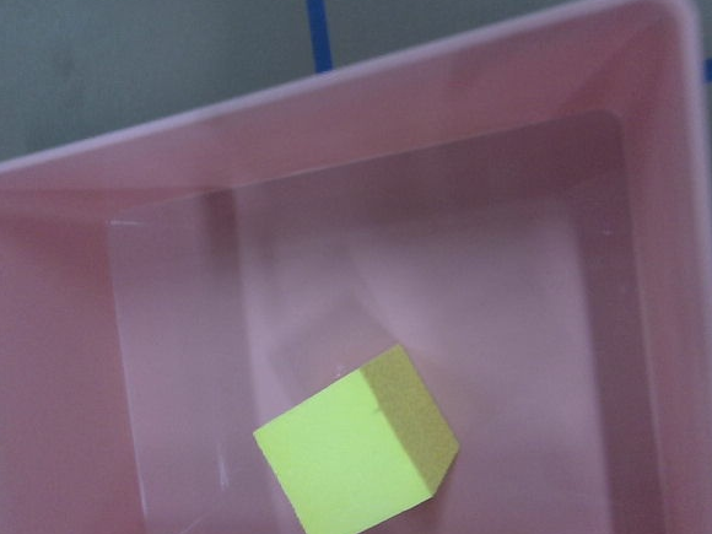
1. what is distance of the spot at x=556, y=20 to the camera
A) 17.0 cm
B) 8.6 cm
A
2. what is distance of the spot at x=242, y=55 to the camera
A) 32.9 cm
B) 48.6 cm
A
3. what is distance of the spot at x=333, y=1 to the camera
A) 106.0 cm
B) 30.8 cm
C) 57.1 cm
B
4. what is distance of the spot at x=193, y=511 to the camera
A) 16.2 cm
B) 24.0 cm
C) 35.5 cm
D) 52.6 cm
C
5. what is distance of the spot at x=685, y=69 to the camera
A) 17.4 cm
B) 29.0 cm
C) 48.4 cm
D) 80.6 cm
A
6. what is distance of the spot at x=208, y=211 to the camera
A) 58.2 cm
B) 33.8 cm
B
